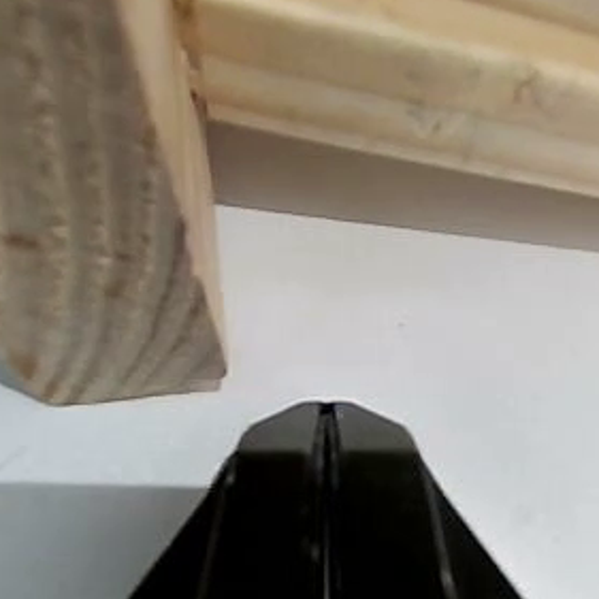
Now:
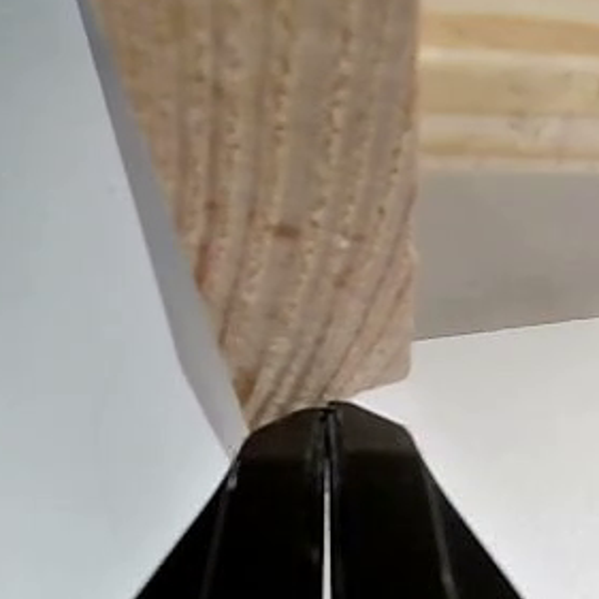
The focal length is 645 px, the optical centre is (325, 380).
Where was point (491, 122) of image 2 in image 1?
moved
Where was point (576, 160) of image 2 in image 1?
moved
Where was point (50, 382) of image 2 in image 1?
out of view
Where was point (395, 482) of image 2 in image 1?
on the gripper
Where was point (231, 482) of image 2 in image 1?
on the gripper
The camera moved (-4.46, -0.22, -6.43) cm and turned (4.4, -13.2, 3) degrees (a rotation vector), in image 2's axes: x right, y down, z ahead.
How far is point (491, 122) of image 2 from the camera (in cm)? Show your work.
In image 1: it moved, so can't triangulate
Depth ≈ 10.3 cm
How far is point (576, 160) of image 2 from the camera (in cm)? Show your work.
In image 1: it moved, so can't triangulate
Depth ≈ 11.1 cm
